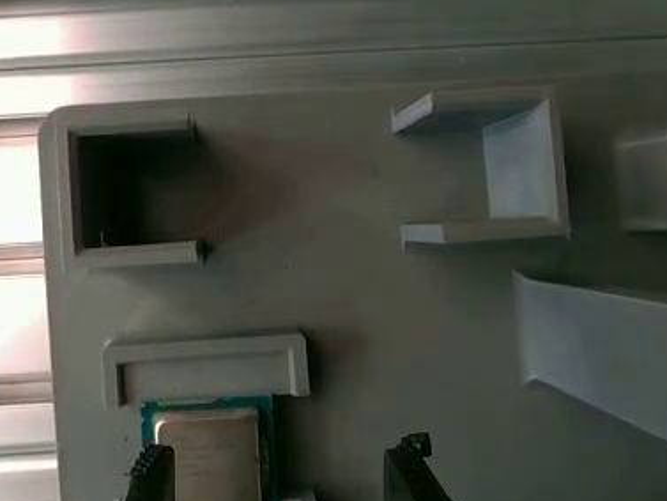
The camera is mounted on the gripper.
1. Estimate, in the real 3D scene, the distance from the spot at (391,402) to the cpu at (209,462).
Approx. 5.8 centimeters.
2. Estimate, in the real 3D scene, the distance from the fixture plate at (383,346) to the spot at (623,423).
Approx. 7.8 centimeters.
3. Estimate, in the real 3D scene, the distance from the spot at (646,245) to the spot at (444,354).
Approx. 7.2 centimeters.
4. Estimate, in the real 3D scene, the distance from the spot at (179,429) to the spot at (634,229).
Approx. 14.8 centimeters.
